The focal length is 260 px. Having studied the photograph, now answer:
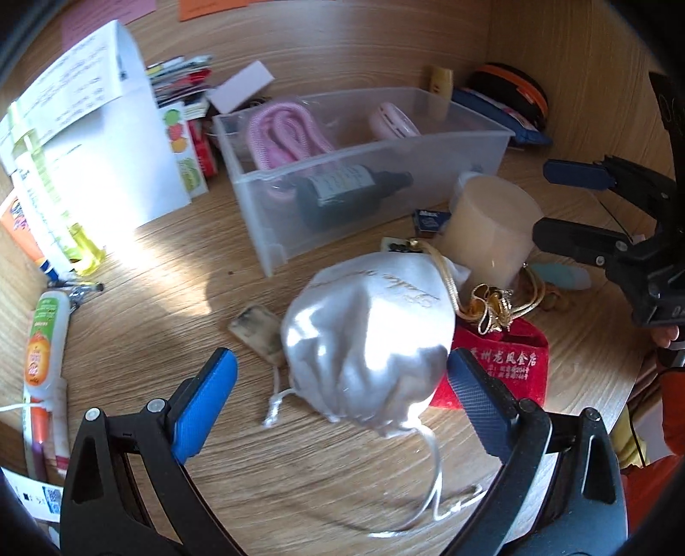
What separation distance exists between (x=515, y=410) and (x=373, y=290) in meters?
0.077

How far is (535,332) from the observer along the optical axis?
0.126 metres

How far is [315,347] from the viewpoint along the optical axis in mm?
112

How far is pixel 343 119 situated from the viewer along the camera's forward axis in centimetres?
27.1

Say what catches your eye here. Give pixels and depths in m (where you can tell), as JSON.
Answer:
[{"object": "clear bin", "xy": [463, 141]}, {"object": "white satin pouch", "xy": [368, 338], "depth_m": 0.104}, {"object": "worktop", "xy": [171, 274], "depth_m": 0.182}]

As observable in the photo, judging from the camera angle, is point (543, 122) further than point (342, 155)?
Yes

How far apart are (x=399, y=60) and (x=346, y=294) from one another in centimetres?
42.0

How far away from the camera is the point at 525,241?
11.3cm

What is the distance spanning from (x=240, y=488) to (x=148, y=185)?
271 mm

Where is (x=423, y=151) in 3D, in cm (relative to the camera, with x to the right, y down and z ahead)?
(5.7, -8.8, 16.3)

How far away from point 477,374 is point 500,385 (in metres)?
0.011

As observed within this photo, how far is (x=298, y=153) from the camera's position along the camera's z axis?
21.2 centimetres

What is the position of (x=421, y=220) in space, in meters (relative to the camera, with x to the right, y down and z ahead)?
(0.064, -0.045, 0.202)

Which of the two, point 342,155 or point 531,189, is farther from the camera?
point 531,189

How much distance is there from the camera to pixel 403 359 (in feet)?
0.341

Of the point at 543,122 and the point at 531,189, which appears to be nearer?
the point at 531,189

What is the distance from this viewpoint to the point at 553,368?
125 millimetres

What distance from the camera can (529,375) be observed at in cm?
11.3
